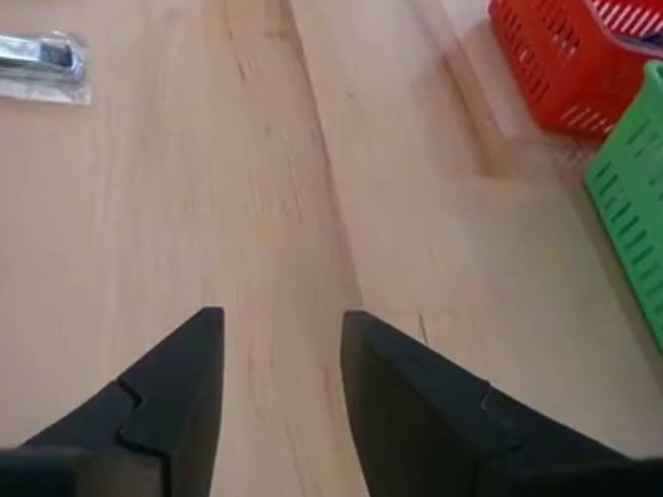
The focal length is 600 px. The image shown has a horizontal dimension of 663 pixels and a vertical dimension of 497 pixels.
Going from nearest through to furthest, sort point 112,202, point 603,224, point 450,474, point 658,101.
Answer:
point 450,474 → point 112,202 → point 658,101 → point 603,224

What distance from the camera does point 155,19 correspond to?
243 millimetres

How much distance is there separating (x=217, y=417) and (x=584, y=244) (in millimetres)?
214

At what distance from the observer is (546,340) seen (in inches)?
9.00

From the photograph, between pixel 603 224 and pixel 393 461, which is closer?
pixel 393 461

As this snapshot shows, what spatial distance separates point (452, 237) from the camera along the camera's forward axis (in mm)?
239

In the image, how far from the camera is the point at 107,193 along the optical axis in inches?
7.46

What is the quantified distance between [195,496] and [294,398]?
0.103 metres

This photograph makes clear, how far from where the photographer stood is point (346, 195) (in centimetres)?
23.0

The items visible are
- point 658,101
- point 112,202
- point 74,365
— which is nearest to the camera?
point 74,365

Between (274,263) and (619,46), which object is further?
(619,46)

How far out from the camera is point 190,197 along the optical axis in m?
0.201

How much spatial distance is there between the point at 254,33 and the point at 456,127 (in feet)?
0.328

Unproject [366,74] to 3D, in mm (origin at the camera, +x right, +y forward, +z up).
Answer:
(15, 275, 80)

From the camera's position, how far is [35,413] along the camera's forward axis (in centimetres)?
14.6

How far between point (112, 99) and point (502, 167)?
16.8 centimetres

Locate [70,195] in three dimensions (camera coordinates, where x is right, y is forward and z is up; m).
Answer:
(-0.085, 0.184, 0.017)

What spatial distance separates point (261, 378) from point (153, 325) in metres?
0.036

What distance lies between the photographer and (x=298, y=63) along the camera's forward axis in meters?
0.262

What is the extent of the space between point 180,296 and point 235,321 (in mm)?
19

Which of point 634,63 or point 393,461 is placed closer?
point 393,461

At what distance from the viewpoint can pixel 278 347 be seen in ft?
0.606

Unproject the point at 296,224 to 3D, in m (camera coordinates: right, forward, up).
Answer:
(-0.013, 0.213, 0.009)
